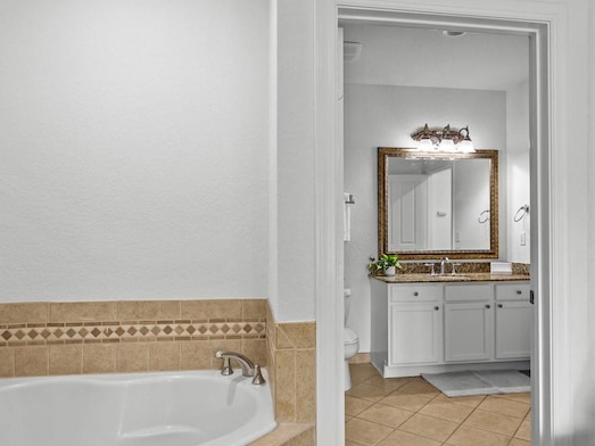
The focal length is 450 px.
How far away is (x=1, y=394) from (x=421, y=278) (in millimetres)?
2936

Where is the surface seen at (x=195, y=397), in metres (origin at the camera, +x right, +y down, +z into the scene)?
(-0.47, 0.80, 2.06)

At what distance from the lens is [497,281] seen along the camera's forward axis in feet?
12.2

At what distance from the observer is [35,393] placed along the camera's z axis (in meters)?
1.98

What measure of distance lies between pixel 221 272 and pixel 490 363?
2751 mm

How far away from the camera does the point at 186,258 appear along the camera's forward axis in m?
2.23

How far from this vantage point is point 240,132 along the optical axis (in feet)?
7.49

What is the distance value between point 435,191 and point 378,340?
1512mm

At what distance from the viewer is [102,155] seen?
7.16 ft

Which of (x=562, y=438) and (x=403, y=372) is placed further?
(x=403, y=372)

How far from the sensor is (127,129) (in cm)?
220

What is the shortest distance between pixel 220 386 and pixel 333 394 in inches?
25.0

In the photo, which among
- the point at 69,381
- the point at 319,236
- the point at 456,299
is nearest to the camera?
the point at 319,236

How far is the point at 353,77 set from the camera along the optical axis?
408 centimetres

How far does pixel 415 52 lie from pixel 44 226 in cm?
290

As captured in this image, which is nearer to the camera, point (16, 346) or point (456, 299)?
point (16, 346)

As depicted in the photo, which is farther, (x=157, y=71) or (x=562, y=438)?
(x=157, y=71)

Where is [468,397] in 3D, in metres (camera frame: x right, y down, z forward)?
(1.26, 1.29, 3.22)

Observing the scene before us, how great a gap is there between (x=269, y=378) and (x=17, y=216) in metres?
1.38

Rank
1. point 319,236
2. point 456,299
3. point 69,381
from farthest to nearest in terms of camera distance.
point 456,299
point 69,381
point 319,236

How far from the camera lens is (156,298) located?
86.8 inches

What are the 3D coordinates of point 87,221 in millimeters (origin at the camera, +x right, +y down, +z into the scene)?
(-997, -7, 2170)

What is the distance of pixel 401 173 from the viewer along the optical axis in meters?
4.22
